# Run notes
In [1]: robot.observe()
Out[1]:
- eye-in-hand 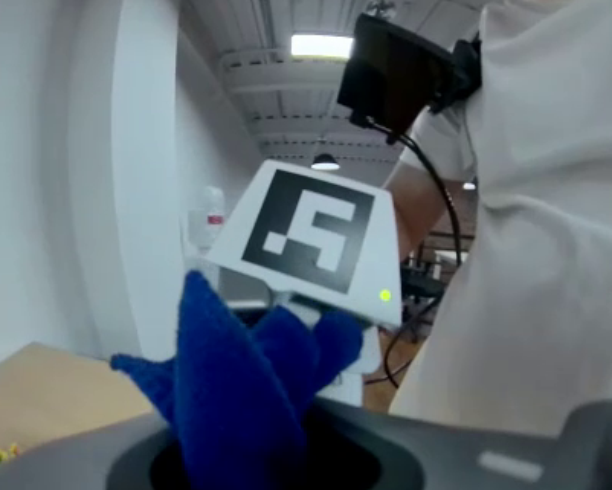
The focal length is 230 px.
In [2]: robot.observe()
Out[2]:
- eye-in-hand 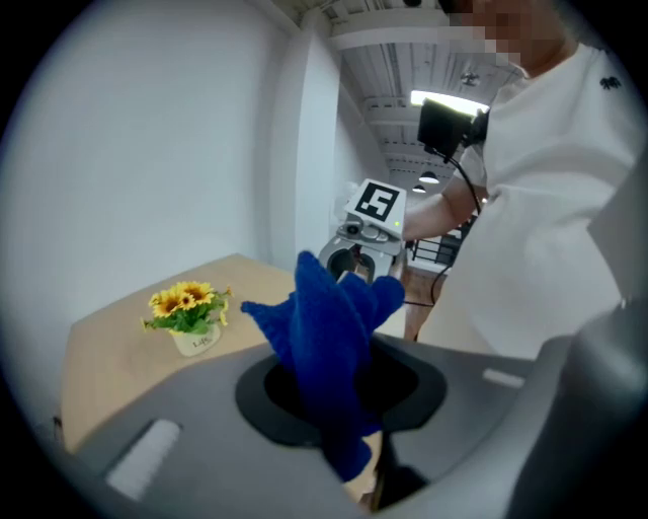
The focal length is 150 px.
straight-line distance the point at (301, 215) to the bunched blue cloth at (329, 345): 100.6 cm
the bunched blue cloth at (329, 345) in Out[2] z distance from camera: 6.6 cm
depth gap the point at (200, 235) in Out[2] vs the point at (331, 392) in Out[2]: 58.3 cm
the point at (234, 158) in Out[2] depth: 69.3 cm
